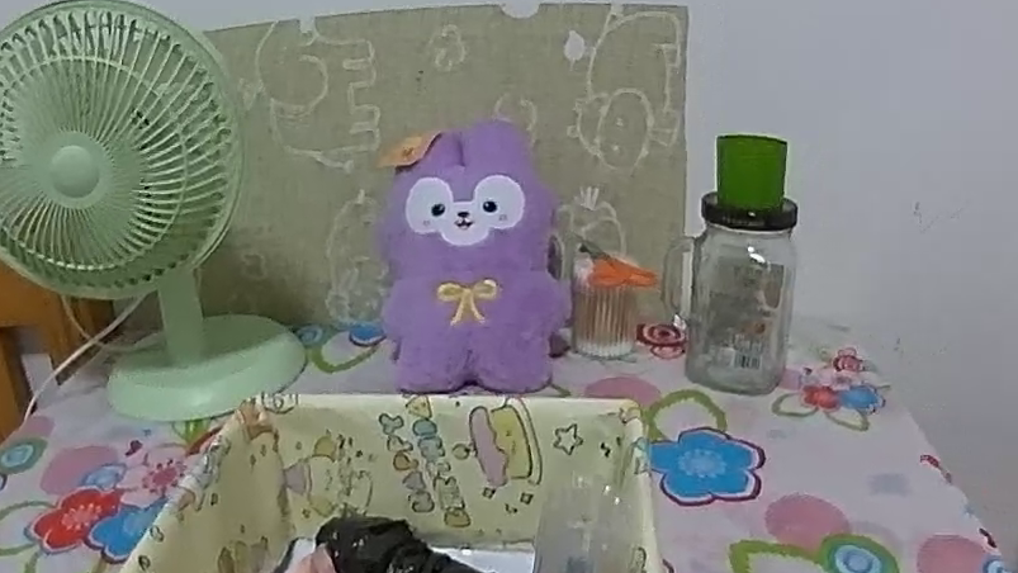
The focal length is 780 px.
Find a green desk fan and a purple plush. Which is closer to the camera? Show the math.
Green desk fan: pixel (105, 179), depth: about 45.9 cm
Purple plush: pixel (465, 257), depth: about 57.0 cm
Comparison: 45.9 < 57.0
Closer: green desk fan
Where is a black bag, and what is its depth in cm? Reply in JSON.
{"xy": [410, 560], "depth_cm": 36.3}
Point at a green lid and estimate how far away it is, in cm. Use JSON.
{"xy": [751, 174], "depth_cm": 49.3}
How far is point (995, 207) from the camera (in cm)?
58.4
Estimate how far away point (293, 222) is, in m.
0.70
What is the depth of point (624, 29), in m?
0.58
